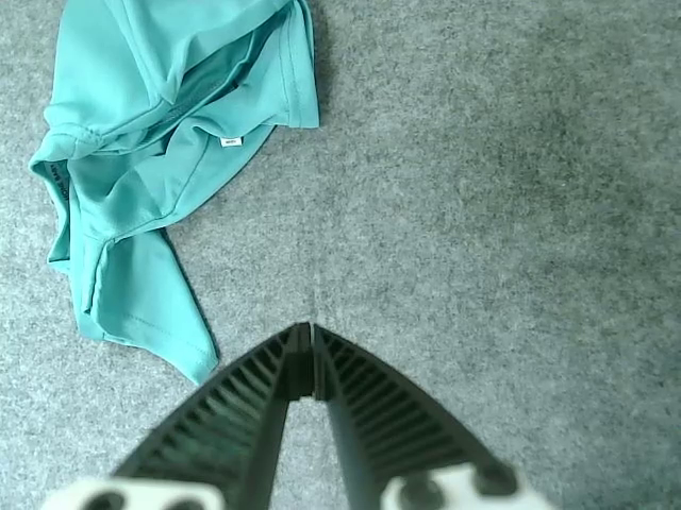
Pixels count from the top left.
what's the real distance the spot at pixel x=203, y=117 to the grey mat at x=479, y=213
5.5 inches

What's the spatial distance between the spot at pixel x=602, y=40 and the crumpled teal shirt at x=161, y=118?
8.1 inches

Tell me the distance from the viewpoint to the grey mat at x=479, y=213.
9.1 inches

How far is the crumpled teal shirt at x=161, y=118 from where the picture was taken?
8.9 inches

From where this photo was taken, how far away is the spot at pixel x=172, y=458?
3.4 inches

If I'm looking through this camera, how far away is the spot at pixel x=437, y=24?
9.0 inches

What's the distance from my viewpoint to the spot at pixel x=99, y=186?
9.3 inches

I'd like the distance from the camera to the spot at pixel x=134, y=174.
9.4 inches

